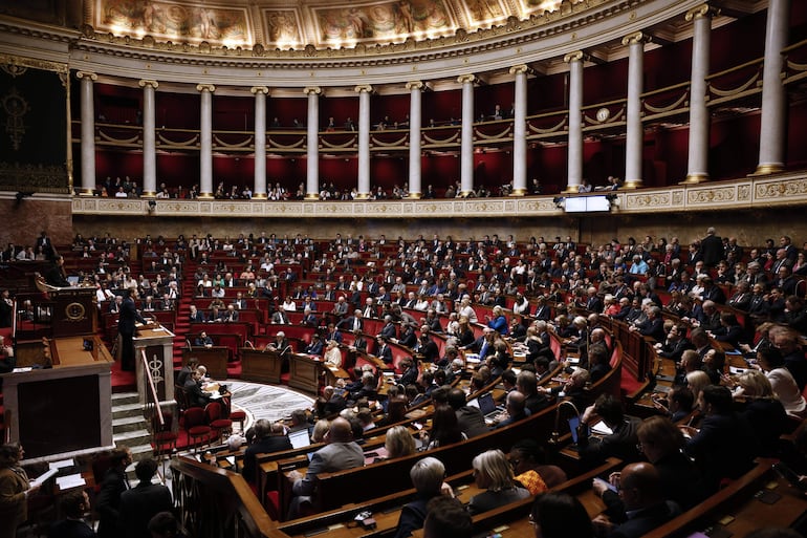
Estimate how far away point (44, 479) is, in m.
6.102
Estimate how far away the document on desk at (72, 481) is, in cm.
676.2
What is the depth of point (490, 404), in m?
6.154
